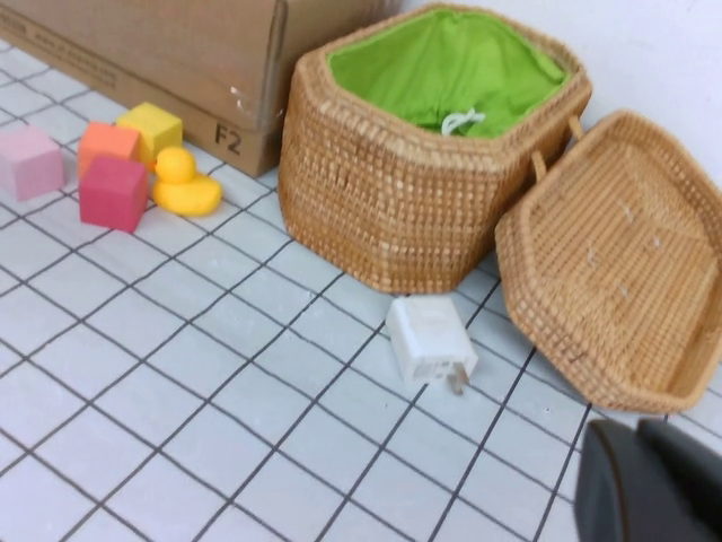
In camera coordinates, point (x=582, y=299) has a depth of 46.8 cm.
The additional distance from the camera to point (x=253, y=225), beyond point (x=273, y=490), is 15.6 cm.
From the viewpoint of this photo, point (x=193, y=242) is 49.2 cm away.
